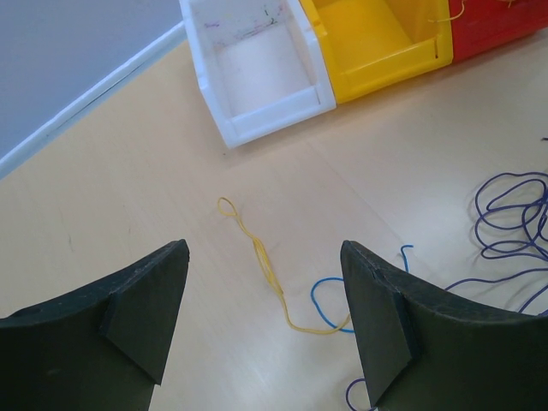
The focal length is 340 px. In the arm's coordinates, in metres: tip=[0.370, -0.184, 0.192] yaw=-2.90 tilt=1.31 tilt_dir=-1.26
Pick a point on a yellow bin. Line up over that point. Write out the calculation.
Yellow bin: pixel (379, 43)
Spot straight below the gripper: (316, 302)
Offset right in the picture ≈ 0.090 m
Offset up in the picture ≈ 0.284 m
Picture right, in the arm's axes = (cos(yaw), sin(yaw)) = (cos(-2.90), sin(-2.90)) = (-0.971, -0.239)
Picture up, in the arm's axes = (-sin(yaw), cos(yaw)) = (0.239, -0.971)
Move = offset right × picture right + offset up × picture up = 0.090 × (-0.971, -0.239) + 0.284 × (0.239, -0.971) = (-0.020, -0.297) m
Target = tip + move = (0.370, -0.184) + (-0.020, -0.297) = (0.350, -0.481) m
Distance to move = √((-0.020)² + (-0.297)²) = 0.298 m
Lined up before moving (within 0.02 m)? 0.298 ≥ 0.02, so no
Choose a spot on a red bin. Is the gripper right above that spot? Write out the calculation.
Red bin: pixel (490, 23)
Spot straight below the gripper: (316, 302)
Offset right in the picture ≈ 0.185 m
Offset up in the picture ≈ 0.240 m
Picture right, in the arm's axes = (cos(yaw), sin(yaw)) = (cos(-2.90), sin(-2.90)) = (-0.971, -0.239)
Picture up, in the arm's axes = (-sin(yaw), cos(yaw)) = (0.239, -0.971)
Move = offset right × picture right + offset up × picture up = 0.185 × (-0.971, -0.239) + 0.240 × (0.239, -0.971) = (-0.122, -0.277) m
Target = tip + move = (0.370, -0.184) + (-0.122, -0.277) = (0.248, -0.461) m
Distance to move = √((-0.122)² + (-0.277)²) = 0.303 m
Lined up (within 0.02 m)? 0.303 ≥ 0.02, so no
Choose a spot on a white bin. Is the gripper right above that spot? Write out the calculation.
White bin: pixel (261, 73)
Spot straight below the gripper: (316, 302)
Offset right in the picture ≈ -0.050 m
Offset up in the picture ≈ 0.272 m
Picture right, in the arm's axes = (cos(yaw), sin(yaw)) = (cos(-2.90), sin(-2.90)) = (-0.971, -0.239)
Picture up, in the arm's axes = (-sin(yaw), cos(yaw)) = (0.239, -0.971)
Move = offset right × picture right + offset up × picture up = -0.050 × (-0.971, -0.239) + 0.272 × (0.239, -0.971) = (0.114, -0.252) m
Target = tip + move = (0.370, -0.184) + (0.114, -0.252) = (0.484, -0.436) m
Distance to move = √(0.114² + (-0.252)²) = 0.277 m
Lined up (within 0.02 m)? 0.277 ≥ 0.02, so no
